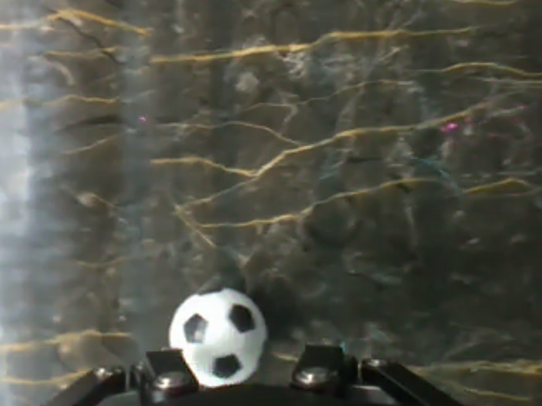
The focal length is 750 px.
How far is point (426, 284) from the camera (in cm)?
28.5
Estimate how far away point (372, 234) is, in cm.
28.8
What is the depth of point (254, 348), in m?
0.27
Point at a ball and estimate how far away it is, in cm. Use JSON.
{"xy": [217, 335], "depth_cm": 26.4}
